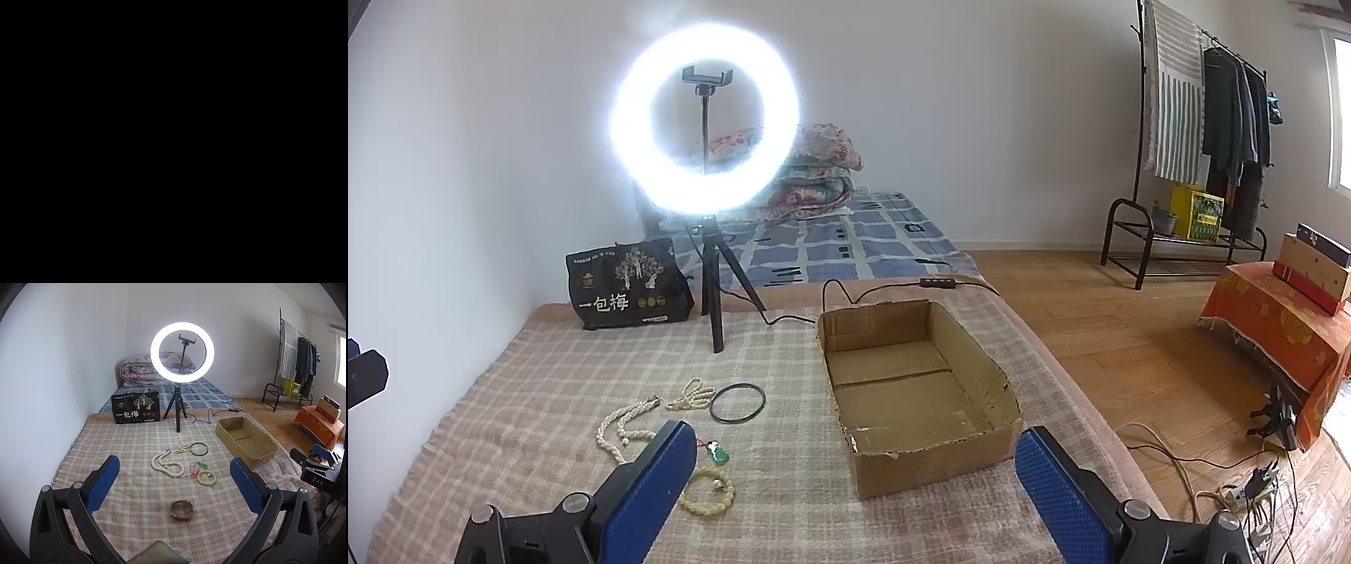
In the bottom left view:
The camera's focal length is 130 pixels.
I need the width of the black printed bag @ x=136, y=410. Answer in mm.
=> Just about 149 millimetres.
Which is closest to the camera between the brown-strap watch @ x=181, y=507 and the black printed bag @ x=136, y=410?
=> I'd say the brown-strap watch.
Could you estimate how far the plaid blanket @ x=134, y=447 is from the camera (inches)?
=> The plaid blanket @ x=134, y=447 sits about 19.4 inches away.
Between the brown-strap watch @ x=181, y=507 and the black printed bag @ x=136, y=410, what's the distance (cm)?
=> Somewhere around 47.5 centimetres.
